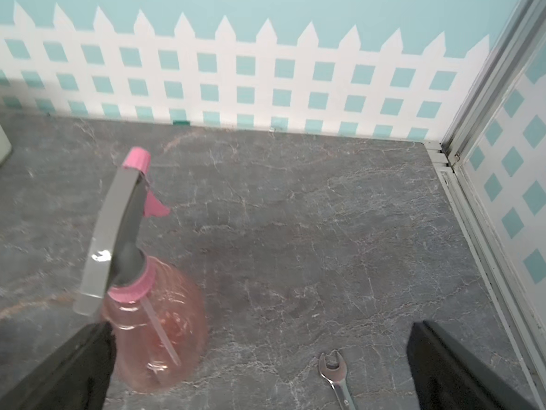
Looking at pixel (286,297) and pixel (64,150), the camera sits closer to pixel (286,297).
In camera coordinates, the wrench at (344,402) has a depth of 294 millimeters.
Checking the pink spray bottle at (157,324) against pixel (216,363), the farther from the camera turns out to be pixel (216,363).
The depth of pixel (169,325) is 236 millimeters.
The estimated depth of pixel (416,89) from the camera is 479 millimeters.
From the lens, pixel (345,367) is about 307 millimeters away.
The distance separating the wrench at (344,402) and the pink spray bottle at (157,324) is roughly 177 millimeters.
